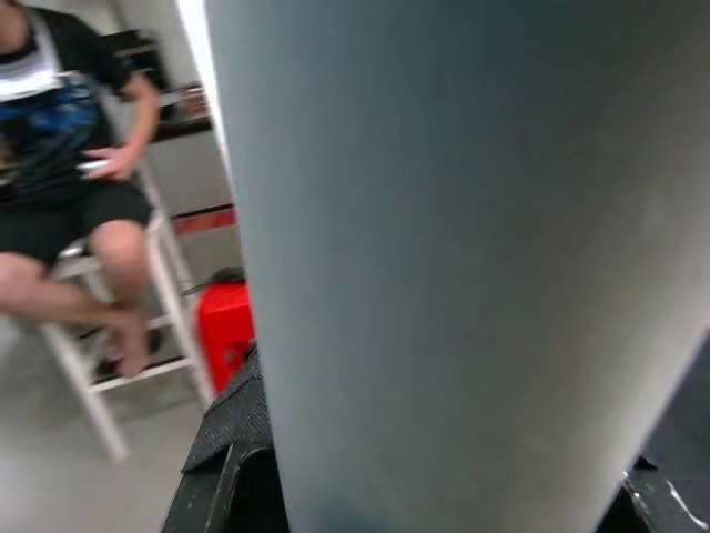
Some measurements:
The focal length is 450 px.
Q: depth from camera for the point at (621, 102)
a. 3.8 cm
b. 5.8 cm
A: a
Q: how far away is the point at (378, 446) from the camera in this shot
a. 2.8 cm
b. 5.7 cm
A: b
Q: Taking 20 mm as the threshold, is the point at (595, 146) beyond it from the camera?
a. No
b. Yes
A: b
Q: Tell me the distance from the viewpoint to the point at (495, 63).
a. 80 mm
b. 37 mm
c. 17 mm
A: b
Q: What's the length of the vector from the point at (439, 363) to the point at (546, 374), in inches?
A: 0.5 in
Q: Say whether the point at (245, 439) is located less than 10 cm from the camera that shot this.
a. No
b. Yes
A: b
